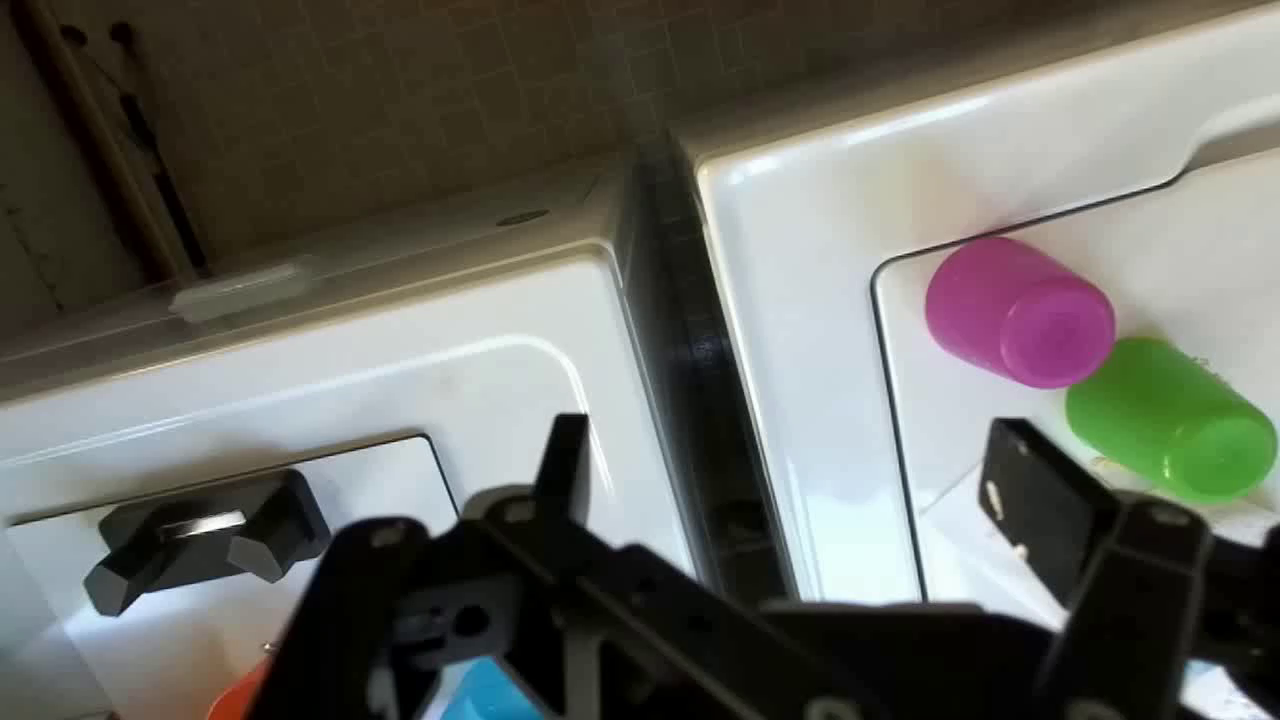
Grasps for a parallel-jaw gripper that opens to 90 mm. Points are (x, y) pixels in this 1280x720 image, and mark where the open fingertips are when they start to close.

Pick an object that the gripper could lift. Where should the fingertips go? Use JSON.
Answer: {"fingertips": [[970, 384], [1074, 249]]}

